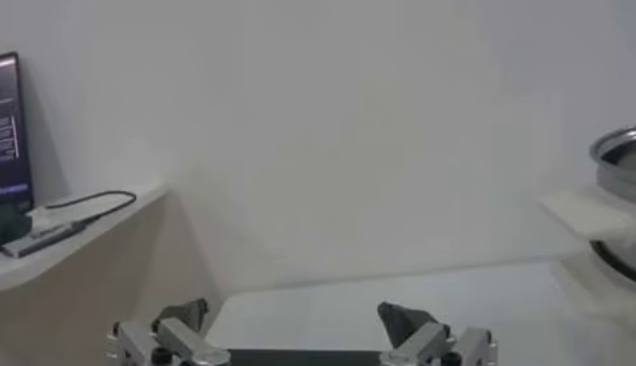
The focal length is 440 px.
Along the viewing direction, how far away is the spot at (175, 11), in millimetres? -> 656 mm
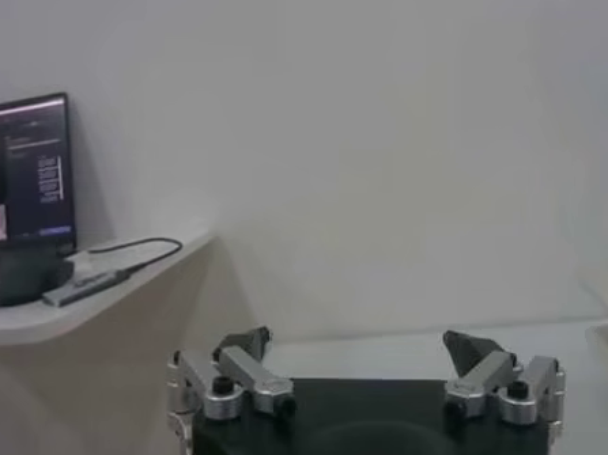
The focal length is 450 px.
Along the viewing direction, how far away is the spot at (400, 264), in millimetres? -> 668 mm
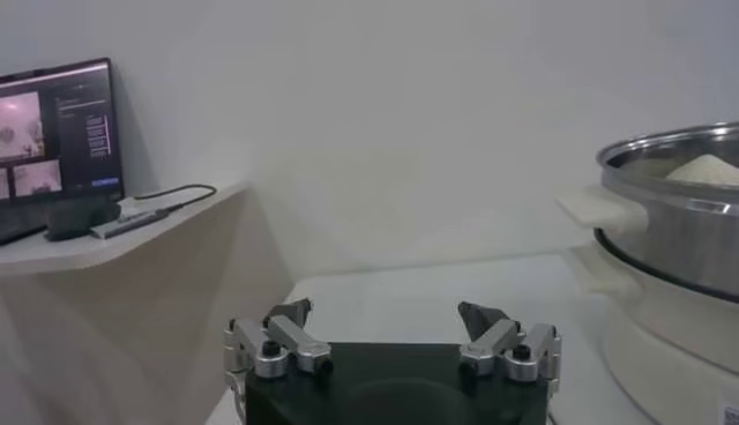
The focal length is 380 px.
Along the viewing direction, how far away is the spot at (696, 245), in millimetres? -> 245 mm
